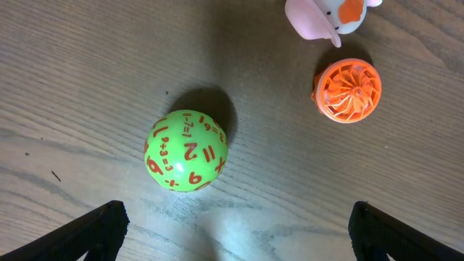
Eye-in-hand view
how much to nudge the hand left or right for the orange disc toy at pixel (346, 91)
Answer in a sentence.
I need to move sideways to line up with the orange disc toy at pixel (346, 91), and the move is 90 mm to the right.

How far should you strafe to line up with the pink-and-white toy at pixel (322, 18)? Answer in a sentence.
Measured sideways from the fingers, the position of the pink-and-white toy at pixel (322, 18) is 62 mm to the right.

How far in front of the tool tip does the pink-and-white toy at pixel (322, 18) sit along the gripper's axis, ignoring sideways offset? Answer in a sentence.
In the gripper's forward direction, the gap from the tips to the pink-and-white toy at pixel (322, 18) measures 108 mm.

Along the tool's pointing axis, how far past the tip is the orange disc toy at pixel (346, 91)? Answer in a sentence.
Along the tool axis, the orange disc toy at pixel (346, 91) sits beyond the tool tip by 110 mm.

